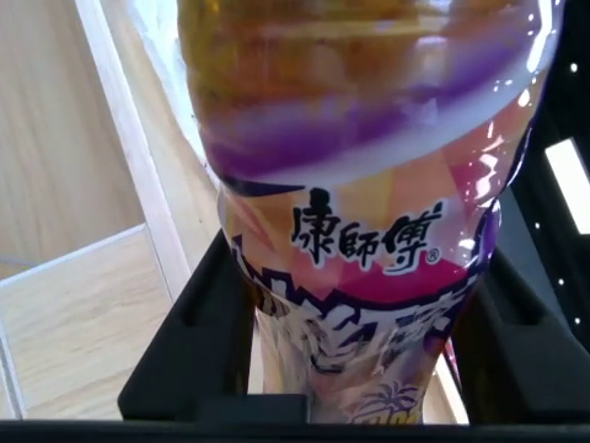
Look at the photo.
> Would you say the spot at pixel <164, 256> or the spot at pixel <47, 209> is farther from the camera?
the spot at pixel <47, 209>
> Tell me the distance from the viewpoint to the spot at pixel <116, 180>.
around 83.2 cm
> What's the extra depth of the spot at pixel <95, 20> beyond the spot at pixel <384, 277>?
around 23.7 cm
> Could you work out the distance between the spot at pixel <209, 384> and the spot at pixel <266, 277>?
around 2.2 cm
